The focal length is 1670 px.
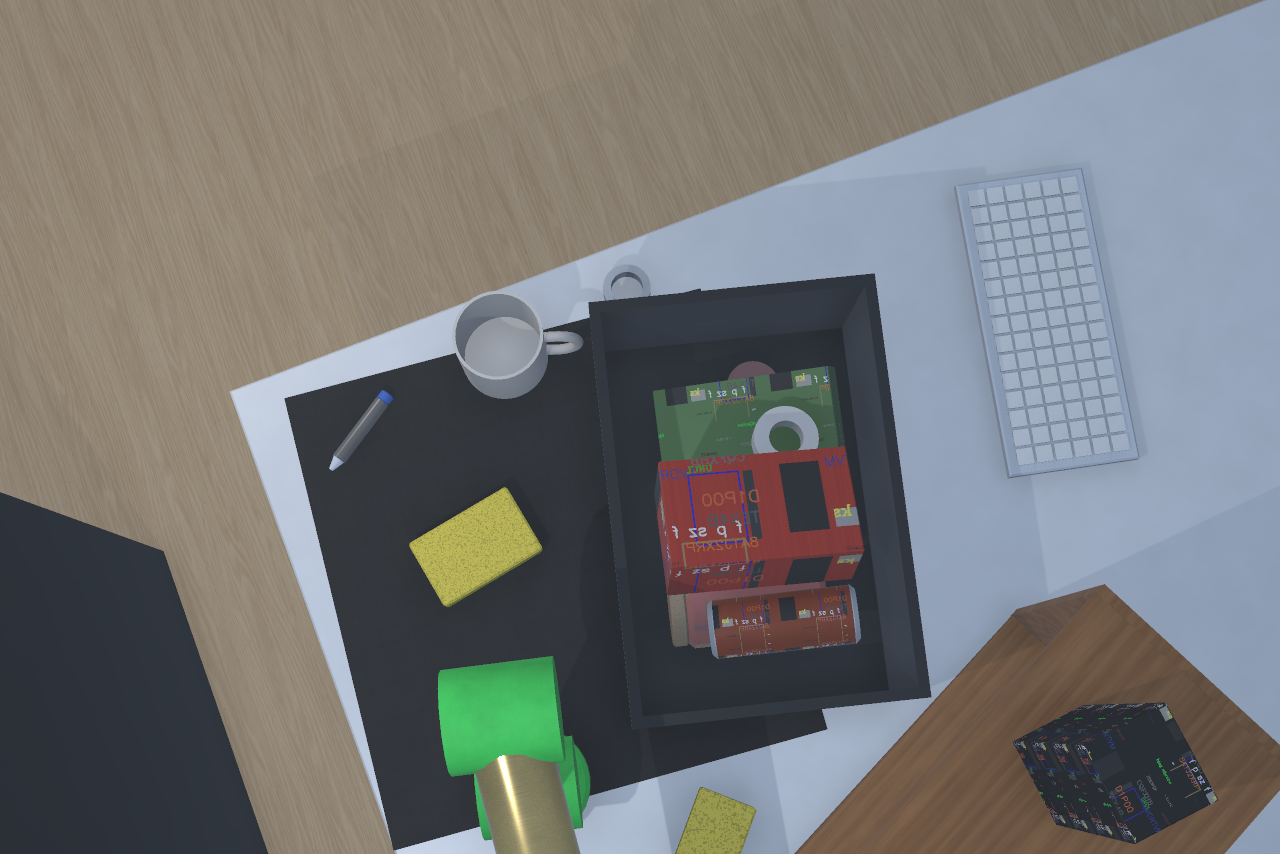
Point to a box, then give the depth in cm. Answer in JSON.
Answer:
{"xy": [739, 410], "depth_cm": 158.6}

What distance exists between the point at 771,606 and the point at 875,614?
0.17 metres

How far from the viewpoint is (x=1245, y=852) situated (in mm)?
1589

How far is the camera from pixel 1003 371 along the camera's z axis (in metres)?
1.65

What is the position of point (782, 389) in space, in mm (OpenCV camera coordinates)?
(134, -35, 1574)

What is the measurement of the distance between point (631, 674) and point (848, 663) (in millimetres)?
269

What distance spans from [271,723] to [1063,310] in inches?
48.90

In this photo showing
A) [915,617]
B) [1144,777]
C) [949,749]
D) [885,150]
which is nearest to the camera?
[1144,777]

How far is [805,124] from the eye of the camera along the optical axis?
245.4 cm

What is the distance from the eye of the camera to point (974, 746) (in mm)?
1305

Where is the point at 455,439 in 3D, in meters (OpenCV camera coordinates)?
(-0.182, 0.012, 1.652)

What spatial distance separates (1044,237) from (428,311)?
101.6 centimetres

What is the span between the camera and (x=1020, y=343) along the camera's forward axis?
1656mm

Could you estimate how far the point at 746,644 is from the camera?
1.49m

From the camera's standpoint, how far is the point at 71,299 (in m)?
2.40

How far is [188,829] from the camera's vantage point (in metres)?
1.94

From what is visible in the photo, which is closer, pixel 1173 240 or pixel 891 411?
pixel 891 411
